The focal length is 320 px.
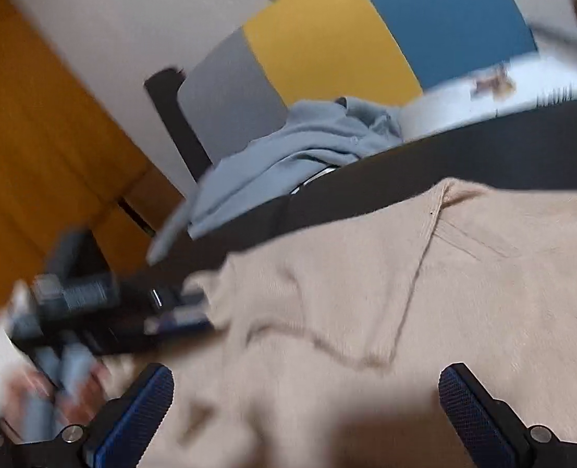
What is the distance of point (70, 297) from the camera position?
17.2cm

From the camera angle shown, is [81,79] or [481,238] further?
[81,79]

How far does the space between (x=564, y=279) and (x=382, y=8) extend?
32.75 inches

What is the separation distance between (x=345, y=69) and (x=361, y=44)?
8.7cm

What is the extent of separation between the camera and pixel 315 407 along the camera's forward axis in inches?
6.37

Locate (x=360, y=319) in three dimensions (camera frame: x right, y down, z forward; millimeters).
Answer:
(44, 52, 186)

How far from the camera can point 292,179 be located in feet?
2.374

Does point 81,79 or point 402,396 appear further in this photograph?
point 81,79

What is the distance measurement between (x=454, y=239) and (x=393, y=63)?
0.726 meters

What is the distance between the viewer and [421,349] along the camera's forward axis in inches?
5.89

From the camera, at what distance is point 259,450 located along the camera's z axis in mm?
158

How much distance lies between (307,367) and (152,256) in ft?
2.550

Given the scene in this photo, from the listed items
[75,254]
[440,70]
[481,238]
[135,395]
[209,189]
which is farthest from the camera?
[209,189]

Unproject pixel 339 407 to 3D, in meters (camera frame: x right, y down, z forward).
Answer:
(0.027, 0.094, 0.154)

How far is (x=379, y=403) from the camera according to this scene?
0.464 feet

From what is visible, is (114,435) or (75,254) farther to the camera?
(75,254)

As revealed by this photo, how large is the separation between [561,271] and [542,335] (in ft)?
0.136

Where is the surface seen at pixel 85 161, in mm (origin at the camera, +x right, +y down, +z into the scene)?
(-936, -360, 1235)

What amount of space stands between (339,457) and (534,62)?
78.3 centimetres

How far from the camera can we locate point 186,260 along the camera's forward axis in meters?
0.521

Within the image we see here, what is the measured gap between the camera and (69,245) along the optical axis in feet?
0.818

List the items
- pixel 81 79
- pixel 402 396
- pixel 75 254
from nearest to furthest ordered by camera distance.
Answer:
pixel 402 396 < pixel 75 254 < pixel 81 79

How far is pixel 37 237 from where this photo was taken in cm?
96.5
